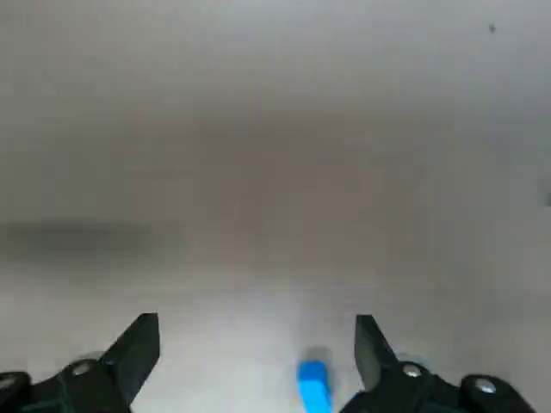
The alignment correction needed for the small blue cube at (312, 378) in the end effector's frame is 1.4 in to the right and 3.8 in down.
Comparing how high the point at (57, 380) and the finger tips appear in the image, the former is lower.
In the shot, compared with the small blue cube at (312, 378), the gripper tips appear higher.
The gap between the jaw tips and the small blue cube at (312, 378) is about 5.6 in.
